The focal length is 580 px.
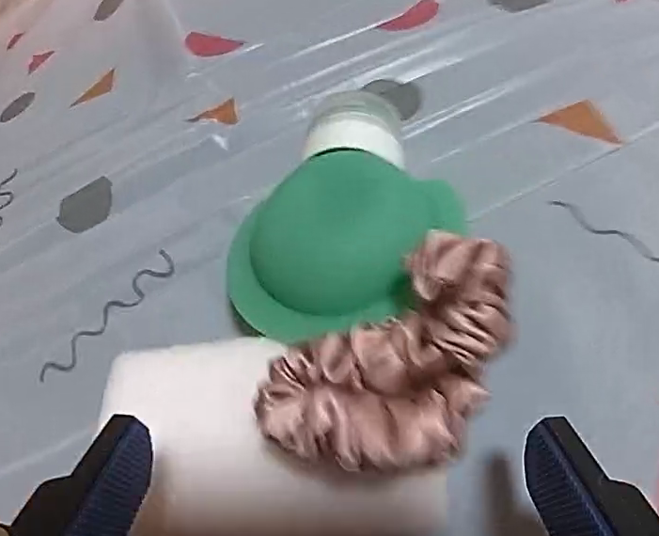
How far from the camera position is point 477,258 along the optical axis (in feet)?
0.418

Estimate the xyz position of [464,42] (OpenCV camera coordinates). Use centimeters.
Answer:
(6.3, -10.6, 25.2)

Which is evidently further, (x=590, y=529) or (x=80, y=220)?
(x=80, y=220)

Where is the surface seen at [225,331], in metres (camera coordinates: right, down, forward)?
(-0.035, 0.021, 0.189)

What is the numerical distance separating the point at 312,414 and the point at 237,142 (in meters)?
0.158

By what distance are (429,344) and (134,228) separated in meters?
0.154

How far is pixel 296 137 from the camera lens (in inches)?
9.40

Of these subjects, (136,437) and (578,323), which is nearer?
(136,437)

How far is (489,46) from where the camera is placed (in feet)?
0.807

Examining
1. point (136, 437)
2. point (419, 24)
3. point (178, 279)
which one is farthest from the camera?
point (419, 24)

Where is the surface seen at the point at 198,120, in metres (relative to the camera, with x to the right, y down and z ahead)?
(-0.062, -0.070, 0.264)

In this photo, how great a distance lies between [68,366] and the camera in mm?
197

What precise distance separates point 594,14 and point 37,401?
300 mm

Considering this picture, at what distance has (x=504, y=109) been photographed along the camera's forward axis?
8.62 inches

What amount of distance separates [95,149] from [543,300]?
22.7 centimetres

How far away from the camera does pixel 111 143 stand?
0.276m

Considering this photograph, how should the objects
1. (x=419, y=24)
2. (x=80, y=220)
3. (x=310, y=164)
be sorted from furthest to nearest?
(x=419, y=24) > (x=80, y=220) > (x=310, y=164)

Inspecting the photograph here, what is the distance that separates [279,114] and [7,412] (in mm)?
170

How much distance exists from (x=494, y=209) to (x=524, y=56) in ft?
0.303

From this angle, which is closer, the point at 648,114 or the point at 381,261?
the point at 381,261

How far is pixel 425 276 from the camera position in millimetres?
133

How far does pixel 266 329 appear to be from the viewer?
0.539 ft

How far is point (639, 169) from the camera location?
0.184 m
